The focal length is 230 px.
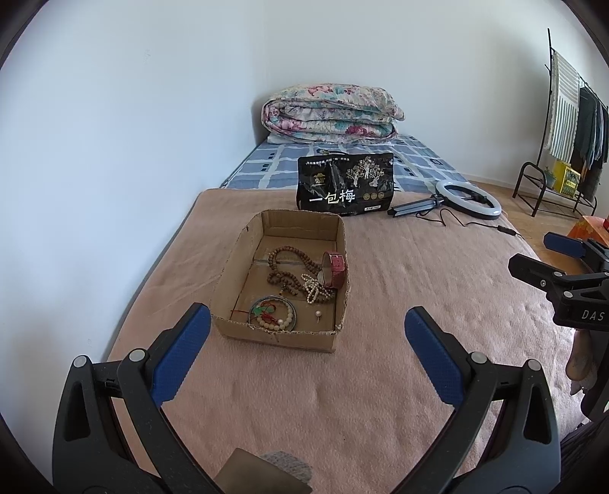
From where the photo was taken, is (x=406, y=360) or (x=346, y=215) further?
(x=346, y=215)

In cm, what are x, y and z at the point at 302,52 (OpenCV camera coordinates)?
(-2.0, -127.4, 121.8)

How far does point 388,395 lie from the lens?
0.766ft

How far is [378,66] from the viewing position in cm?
124.6

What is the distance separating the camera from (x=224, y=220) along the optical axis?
0.550 m

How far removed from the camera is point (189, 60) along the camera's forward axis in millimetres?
445

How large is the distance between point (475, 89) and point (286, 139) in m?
1.602

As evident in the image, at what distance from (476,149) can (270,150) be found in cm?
171.0

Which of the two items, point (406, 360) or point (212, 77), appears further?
point (212, 77)

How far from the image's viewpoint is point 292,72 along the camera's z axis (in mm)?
1311

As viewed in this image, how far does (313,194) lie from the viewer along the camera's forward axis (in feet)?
1.682

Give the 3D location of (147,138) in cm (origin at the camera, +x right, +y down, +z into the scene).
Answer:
(-33.4, -21.4, 37.8)

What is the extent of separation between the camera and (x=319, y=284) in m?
0.375

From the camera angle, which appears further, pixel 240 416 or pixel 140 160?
pixel 140 160

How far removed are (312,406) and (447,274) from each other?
34.1 cm

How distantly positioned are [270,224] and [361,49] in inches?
59.99

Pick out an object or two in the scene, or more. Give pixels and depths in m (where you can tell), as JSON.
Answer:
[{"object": "black snack bag", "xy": [345, 184], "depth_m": 0.523}, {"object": "brown bead necklace", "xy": [289, 266]}, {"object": "pale bead bracelet", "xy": [272, 314]}, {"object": "small pearl pin", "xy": [318, 314], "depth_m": 0.332}, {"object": "small tripod", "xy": [468, 203], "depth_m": 0.564}, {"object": "shallow cardboard box", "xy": [228, 274], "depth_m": 0.341}]

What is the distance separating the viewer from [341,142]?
1.152 metres
